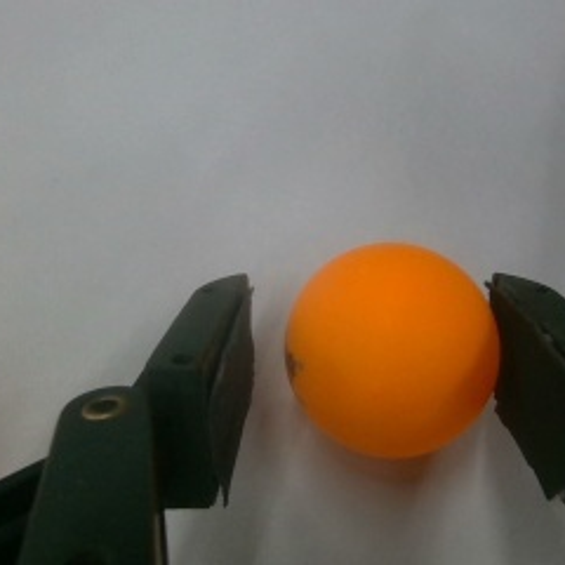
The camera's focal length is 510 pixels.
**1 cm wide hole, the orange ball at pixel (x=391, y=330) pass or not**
nope

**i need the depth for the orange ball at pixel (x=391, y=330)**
approximately 7.2 cm

